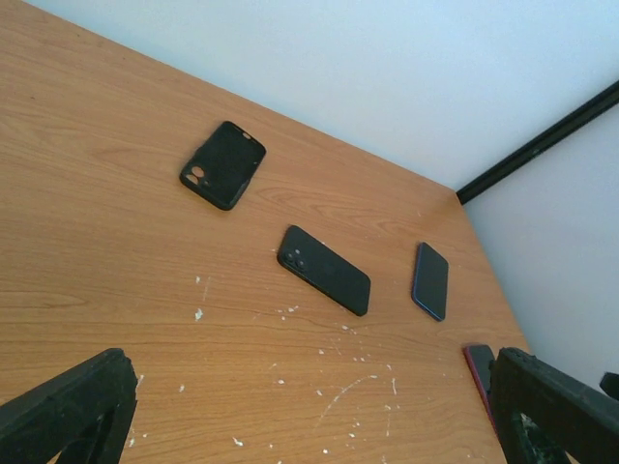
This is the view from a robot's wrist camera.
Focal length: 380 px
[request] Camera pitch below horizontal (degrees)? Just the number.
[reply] 40
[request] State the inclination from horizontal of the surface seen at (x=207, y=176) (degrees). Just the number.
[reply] 1
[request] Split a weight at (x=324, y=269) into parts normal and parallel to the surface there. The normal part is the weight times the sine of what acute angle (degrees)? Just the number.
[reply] 90
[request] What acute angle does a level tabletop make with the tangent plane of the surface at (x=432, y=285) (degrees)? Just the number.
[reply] 0
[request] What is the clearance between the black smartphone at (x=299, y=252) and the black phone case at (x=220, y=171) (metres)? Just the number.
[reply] 0.073
